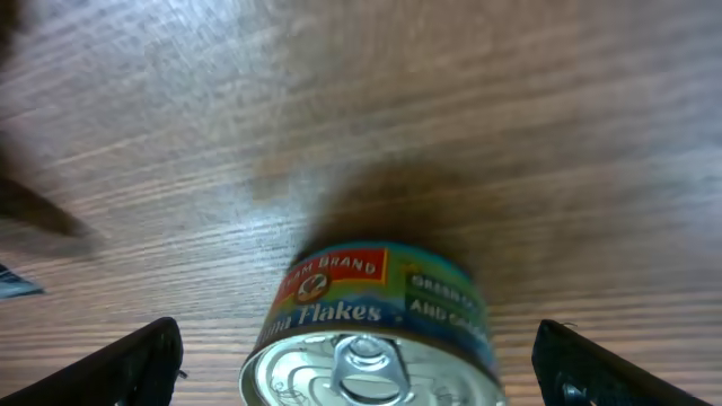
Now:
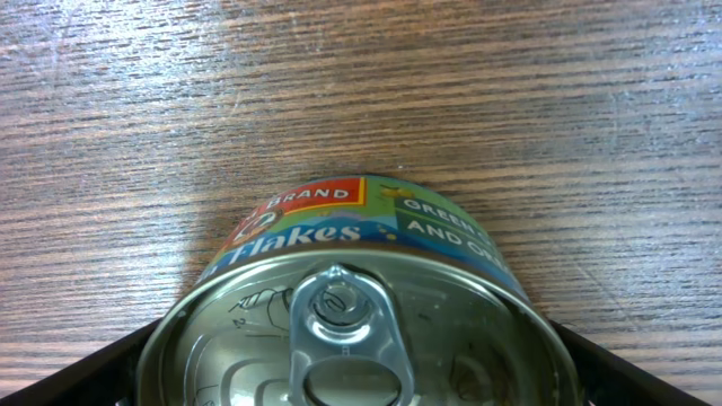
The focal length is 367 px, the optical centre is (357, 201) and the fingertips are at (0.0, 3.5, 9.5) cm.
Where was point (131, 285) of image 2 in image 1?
[232, 283]
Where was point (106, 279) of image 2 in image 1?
[214, 280]
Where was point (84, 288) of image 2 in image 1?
[200, 286]
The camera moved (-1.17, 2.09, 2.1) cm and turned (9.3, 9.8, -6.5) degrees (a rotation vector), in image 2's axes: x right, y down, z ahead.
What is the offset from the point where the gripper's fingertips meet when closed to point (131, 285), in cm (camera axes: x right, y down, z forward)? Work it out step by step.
Same point in image 1: (232, 283)
Lens distortion: small
With the camera's turn undone = (232, 283) rotated by (-9.3, -9.8, 6.5) degrees = (134, 337)
Shift in y = 337 - 285 = 52 px
Pixels from centre = 337 - 201 = 136 px
Depth = (focal length * move down - pixels from centre * move ahead) / shift = (367 * 2.09 - 136 * 2.1) / 52 = (767.03 - 285.6) / 52 = 481.43 / 52 = 9.3 cm
Right of the camera = (x - centre x) * depth / focal length = (131 - 357) * 9.3 / 367 = -5.7 cm
Down from the camera = (y - centre y) * depth / focal length = (285 - 201) * 9.3 / 367 = 2.1 cm
From the fingertips = (right, down, depth) - fingertips = (-5.7, 2.1, 9.3) - (0.0, 3.5, 9.5) = (-5.7, -1.4, -0.2) cm
Would the fingertips close on that exact spot? no
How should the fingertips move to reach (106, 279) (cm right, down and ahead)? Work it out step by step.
Same point in image 1: (214, 280)
Lens distortion: small
With the camera's turn undone = (214, 280) rotated by (-9.3, -9.8, 6.5) degrees = (113, 332)
Shift in y = 332 - 279 = 53 px
Pixels from centre = 332 - 201 = 131 px
Depth = (focal length * move down - pixels from centre * move ahead) / shift = (367 * 2.09 - 131 * 2.1) / 53 = (767.03 - 275.1) / 53 = 491.93 / 53 = 9.3 cm
Right of the camera = (x - centre x) * depth / focal length = (106 - 357) * 9.3 / 367 = -6.4 cm
Down from the camera = (y - centre y) * depth / focal length = (279 - 201) * 9.3 / 367 = 2.0 cm
From the fingertips = (right, down, depth) - fingertips = (-6.4, 2.0, 9.3) - (0.0, 3.5, 9.5) = (-6.4, -1.5, -0.2) cm
Would the fingertips close on that exact spot? no
